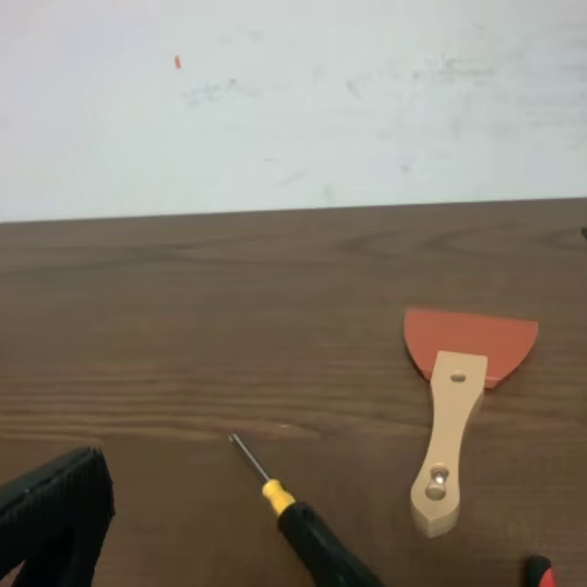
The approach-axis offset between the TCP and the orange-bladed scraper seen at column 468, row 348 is 240 millimetres.
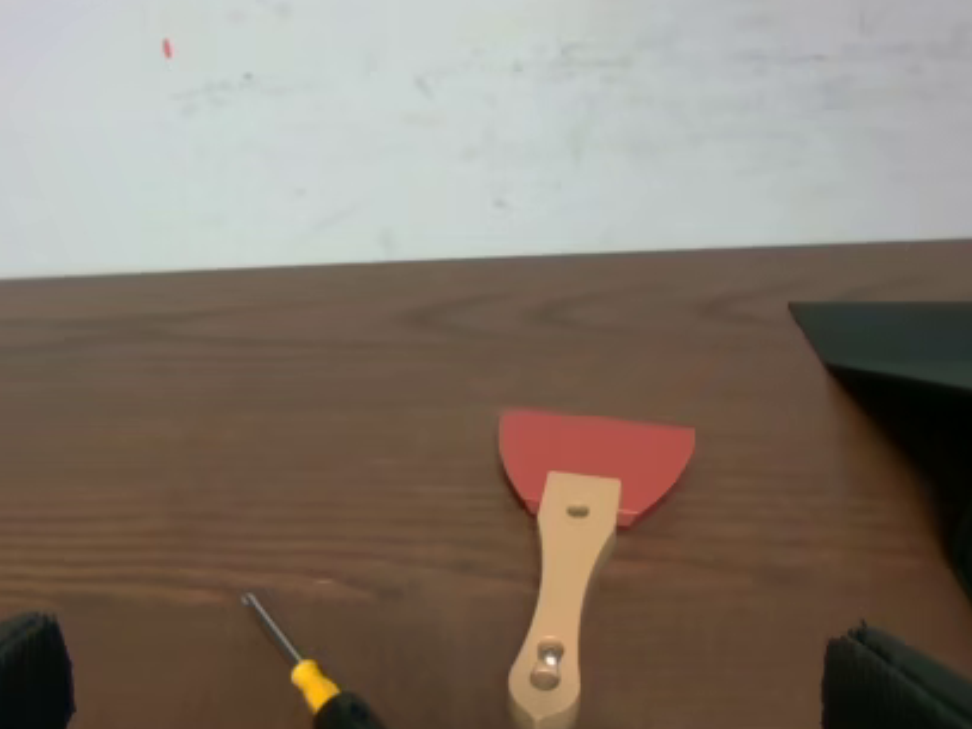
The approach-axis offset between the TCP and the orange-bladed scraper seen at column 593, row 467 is 240 millimetres.
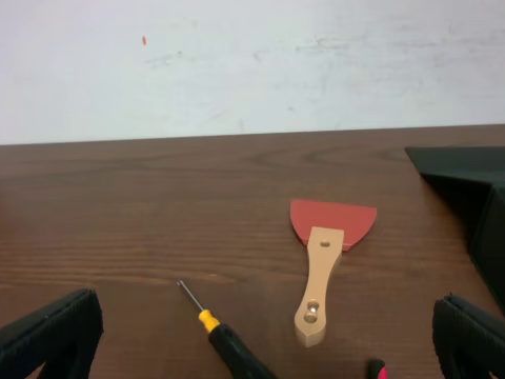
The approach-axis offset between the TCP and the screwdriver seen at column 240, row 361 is 91 millimetres.
